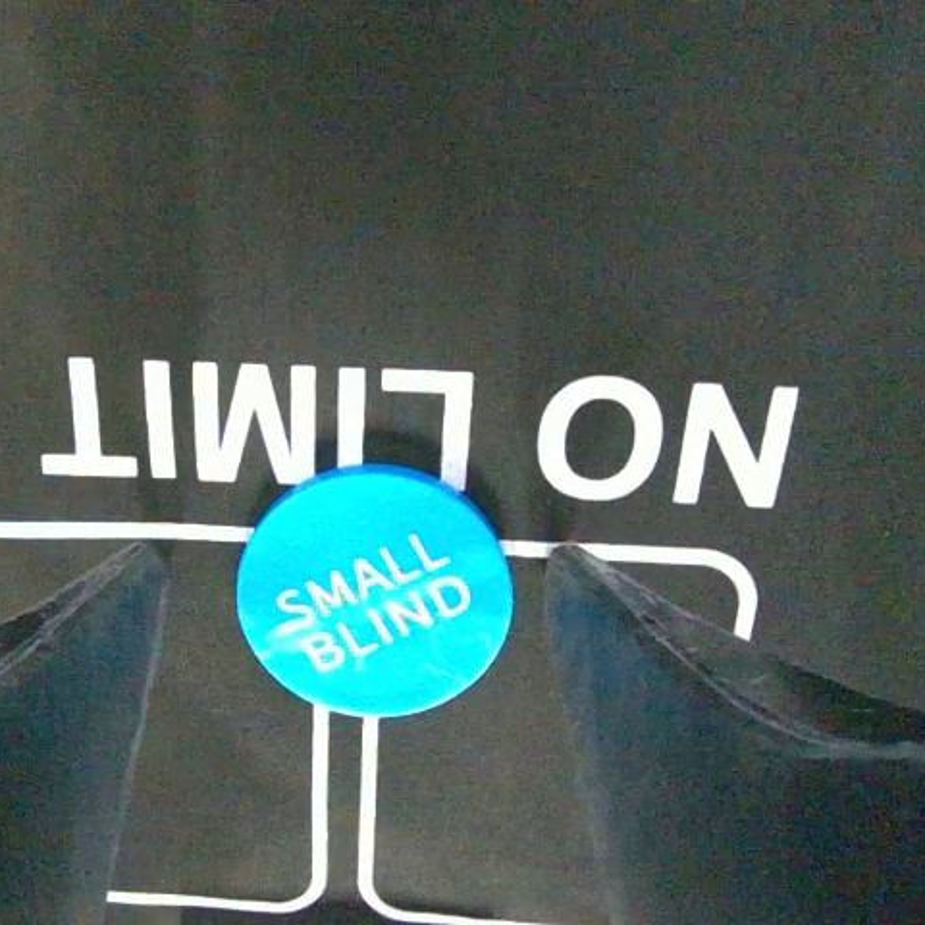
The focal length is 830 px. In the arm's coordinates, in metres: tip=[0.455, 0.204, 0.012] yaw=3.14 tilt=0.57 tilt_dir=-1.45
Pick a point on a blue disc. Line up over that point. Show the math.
Blue disc: pixel (372, 596)
Where the gripper would land: (349, 563)
Error right in the picture ≈ 0.004 m
Error up in the picture ≈ -0.006 m
Picture right, in the arm's axes = (cos(yaw), sin(yaw)) = (cos(3.14), sin(3.14)) = (-1.000, 0.002)
Picture up, in the arm's axes = (-sin(yaw), cos(yaw)) = (-0.002, -1.000)
Move = error right · picture right + error up · picture up = 0.004 · (-1.000, 0.002) + (-0.006) · (-0.002, -1.000) = (-0.004, 0.006) m
Target = tip + move = (0.455, 0.204) + (-0.004, 0.006) = (0.451, 0.210) m
Distance to move = √((-0.004)² + 0.006²) = 0.007 m
Lined up before moving (within 0.02 m)? 0.007 < 0.02, so yes
